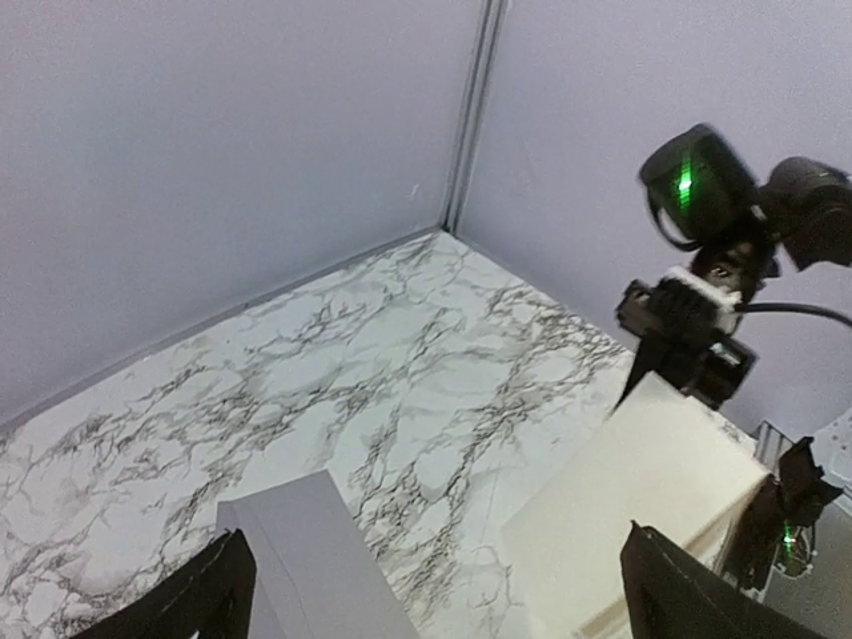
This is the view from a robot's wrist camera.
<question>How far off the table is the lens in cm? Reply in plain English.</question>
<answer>The lens's height over the table is 43.6 cm.</answer>
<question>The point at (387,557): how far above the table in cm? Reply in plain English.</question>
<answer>The point at (387,557) is 0.0 cm above the table.</answer>
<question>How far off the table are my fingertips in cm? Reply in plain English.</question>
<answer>To bring its tips level with the table, the hand must descend 33.6 cm.</answer>
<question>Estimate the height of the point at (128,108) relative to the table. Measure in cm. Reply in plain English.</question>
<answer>The point at (128,108) is 31.8 cm above the table.</answer>
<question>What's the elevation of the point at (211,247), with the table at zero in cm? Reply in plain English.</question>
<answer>The point at (211,247) is 10.2 cm above the table.</answer>
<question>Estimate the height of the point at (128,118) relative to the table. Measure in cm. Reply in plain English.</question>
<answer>Measured up from the table, the point at (128,118) is at 30.7 cm.</answer>
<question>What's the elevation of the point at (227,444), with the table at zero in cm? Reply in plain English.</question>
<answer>Relative to the table, the height of the point at (227,444) is 0.0 cm.</answer>
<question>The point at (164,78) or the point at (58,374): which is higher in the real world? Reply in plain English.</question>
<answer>Of the point at (164,78) and the point at (58,374), the point at (164,78) is higher.</answer>
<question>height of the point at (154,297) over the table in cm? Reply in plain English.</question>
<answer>Relative to the table, the height of the point at (154,297) is 6.1 cm.</answer>
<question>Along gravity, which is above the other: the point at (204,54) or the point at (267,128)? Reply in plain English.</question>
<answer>Of the point at (204,54) and the point at (267,128), the point at (204,54) is higher.</answer>
